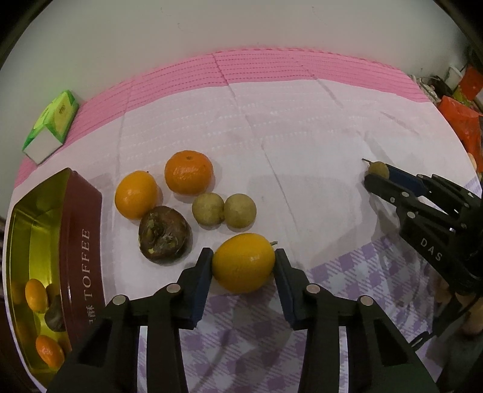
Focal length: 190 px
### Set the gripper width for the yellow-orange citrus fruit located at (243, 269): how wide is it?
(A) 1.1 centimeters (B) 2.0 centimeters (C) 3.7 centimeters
(C) 3.7 centimeters

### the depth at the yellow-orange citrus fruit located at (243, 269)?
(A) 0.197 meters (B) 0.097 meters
(B) 0.097 meters

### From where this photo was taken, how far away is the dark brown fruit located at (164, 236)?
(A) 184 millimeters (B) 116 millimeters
(B) 116 millimeters

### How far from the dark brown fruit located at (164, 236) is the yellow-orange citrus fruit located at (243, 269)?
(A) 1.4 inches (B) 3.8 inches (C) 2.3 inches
(C) 2.3 inches

